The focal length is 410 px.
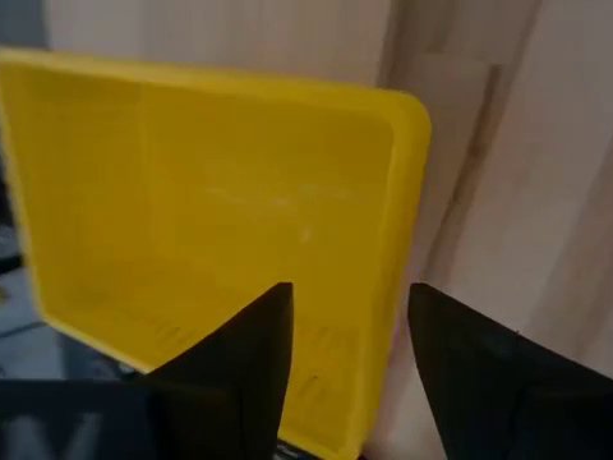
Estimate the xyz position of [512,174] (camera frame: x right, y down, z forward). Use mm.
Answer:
(91, -24, 178)

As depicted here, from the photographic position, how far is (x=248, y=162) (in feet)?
0.587

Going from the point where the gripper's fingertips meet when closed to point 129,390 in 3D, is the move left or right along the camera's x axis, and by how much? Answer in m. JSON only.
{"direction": "left", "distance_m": 0.029}

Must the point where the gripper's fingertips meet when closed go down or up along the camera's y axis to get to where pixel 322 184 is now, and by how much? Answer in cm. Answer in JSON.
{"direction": "up", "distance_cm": 3.8}

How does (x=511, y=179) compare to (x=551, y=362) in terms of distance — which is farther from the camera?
(x=511, y=179)

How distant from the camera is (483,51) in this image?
16.9 centimetres

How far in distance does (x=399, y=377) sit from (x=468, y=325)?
0.569 ft

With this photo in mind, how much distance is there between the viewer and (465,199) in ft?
0.624

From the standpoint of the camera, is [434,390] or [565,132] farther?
[565,132]

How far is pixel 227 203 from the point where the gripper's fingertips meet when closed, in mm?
102

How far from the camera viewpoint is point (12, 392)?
0.036 metres

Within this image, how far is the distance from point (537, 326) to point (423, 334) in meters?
0.131

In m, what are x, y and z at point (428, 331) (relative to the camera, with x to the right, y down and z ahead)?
(0.027, 0.022, 0.090)

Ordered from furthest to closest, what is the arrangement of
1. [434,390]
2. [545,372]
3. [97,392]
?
[434,390] > [545,372] > [97,392]

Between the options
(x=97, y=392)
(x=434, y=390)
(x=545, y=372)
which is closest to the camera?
(x=97, y=392)

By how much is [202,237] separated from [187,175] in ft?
0.100

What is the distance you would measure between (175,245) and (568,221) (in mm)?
183

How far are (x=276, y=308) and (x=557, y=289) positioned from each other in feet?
0.507

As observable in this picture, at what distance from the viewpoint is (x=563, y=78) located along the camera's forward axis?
15.9cm

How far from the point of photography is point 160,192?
202 millimetres

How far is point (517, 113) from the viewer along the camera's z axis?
17.0 centimetres

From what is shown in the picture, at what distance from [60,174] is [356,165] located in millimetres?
115

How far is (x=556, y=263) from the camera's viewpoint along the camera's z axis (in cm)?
18.1

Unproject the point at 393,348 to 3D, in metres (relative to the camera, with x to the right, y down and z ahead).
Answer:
(0.050, 0.067, 0.231)

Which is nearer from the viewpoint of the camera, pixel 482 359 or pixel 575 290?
pixel 482 359

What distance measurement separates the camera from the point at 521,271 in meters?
0.189

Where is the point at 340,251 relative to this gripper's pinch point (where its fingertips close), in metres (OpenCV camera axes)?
(0.000, -0.011, 0.063)
